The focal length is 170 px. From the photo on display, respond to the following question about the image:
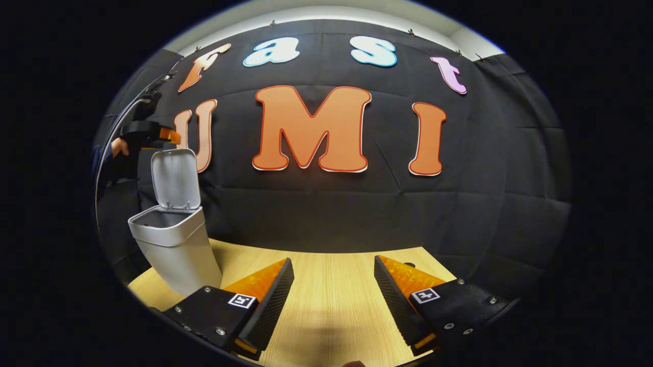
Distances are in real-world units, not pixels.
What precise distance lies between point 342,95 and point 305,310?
0.714 metres

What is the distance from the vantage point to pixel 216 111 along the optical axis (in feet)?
1.408

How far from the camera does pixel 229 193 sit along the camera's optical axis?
504 millimetres

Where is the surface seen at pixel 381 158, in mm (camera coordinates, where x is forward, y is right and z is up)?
(487, 172, 105)

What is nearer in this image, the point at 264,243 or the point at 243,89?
the point at 243,89

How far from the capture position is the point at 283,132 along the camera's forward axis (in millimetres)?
447

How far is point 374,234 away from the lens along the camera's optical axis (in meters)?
0.567

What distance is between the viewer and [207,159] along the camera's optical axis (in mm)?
463

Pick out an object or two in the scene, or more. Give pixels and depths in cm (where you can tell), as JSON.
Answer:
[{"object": "open garbage bin", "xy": [173, 244]}, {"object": "light wood-grain table", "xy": [331, 285], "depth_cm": 41.8}, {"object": "black cloth wall", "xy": [500, 204]}]

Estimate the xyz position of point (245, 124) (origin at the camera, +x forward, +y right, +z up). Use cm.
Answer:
(44.7, -26.8, 23.6)

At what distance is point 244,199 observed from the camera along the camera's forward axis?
0.511 metres

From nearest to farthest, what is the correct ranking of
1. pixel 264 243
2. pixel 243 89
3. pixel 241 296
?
pixel 241 296 < pixel 243 89 < pixel 264 243

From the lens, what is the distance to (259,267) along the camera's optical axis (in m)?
0.470

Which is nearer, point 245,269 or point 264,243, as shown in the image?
point 245,269

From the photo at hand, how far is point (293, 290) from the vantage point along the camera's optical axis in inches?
15.14

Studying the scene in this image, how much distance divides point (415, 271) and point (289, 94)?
1.844 feet

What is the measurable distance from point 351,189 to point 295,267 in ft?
1.192

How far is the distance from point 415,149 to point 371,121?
0.610 feet
